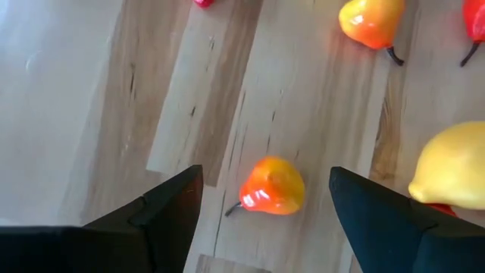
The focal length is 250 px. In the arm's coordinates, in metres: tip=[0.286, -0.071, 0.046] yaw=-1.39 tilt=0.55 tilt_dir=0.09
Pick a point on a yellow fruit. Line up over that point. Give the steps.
Yellow fruit: pixel (455, 167)
Where the gripper would land: (263, 182)
Error right in the image ≈ 0.091 m
Error up in the image ≈ 0.006 m
Image right, in the arm's axes = (cos(yaw), sin(yaw)) = (cos(-1.39), sin(-1.39)) = (0.180, -0.984)
Image up, in the arm's axes = (-sin(yaw), cos(yaw)) = (0.984, 0.180)
Move = error right × image right + error up × image up = 0.091 × (0.180, -0.984) + 0.006 × (0.984, 0.180) = (0.022, -0.088) m
Target = tip + move = (0.286, -0.071) + (0.022, -0.088) = (0.308, -0.159) m
Length of the move = √(0.022² + (-0.088)²) = 0.091 m
Lined up to begin with (within 0.02 m)? 0.091 ≥ 0.02, so no
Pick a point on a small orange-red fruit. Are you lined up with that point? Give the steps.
Small orange-red fruit: pixel (273, 186)
Where the gripper would land: (263, 182)
Error right in the image ≈ 0.005 m
Error up in the image ≈ -0.002 m
Image right, in the arm's axes = (cos(yaw), sin(yaw)) = (cos(-1.39), sin(-1.39)) = (0.180, -0.984)
Image up, in the arm's axes = (-sin(yaw), cos(yaw)) = (0.984, 0.180)
Move = error right × image right + error up × image up = 0.005 × (0.180, -0.984) + (-0.002) × (0.984, 0.180) = (-0.001, -0.005) m
Target = tip + move = (0.286, -0.071) + (-0.001, -0.005) = (0.285, -0.076) m
Length of the move = √((-0.001)² + (-0.005)²) = 0.005 m
Lined up (within 0.02 m)? 0.005 < 0.02, so yes
